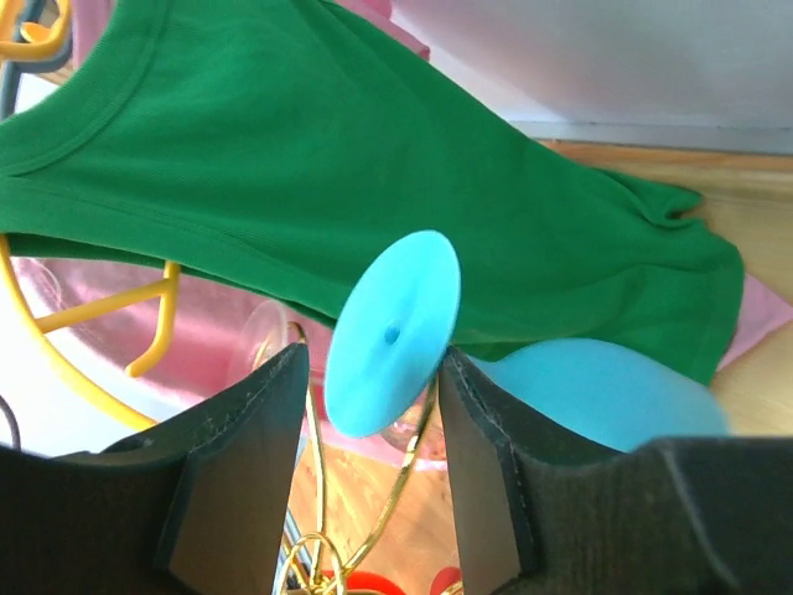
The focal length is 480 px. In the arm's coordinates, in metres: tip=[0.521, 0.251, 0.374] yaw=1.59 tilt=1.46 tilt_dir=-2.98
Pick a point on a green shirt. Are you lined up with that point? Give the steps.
Green shirt: pixel (257, 143)
Where the gripper would land if lowered straight down: (398, 365)
Error right in the image ≈ -0.084 m
Error up in the image ≈ 0.150 m
Image right, in the arm's axes = (cos(yaw), sin(yaw)) = (cos(1.59), sin(1.59)) = (-0.019, 1.000)
Image up, in the arm's axes = (-sin(yaw), cos(yaw)) = (-1.000, -0.019)
Move = error right × image right + error up × image up = -0.084 × (-0.019, 1.000) + 0.150 × (-1.000, -0.019) = (-0.148, -0.087) m
Goal = tip + move = (0.521, 0.251) + (-0.148, -0.087) = (0.373, 0.164) m
Length of the move = √((-0.148)² + (-0.087)²) = 0.172 m
Lined up (within 0.02 m)? 0.172 ≥ 0.02, so no
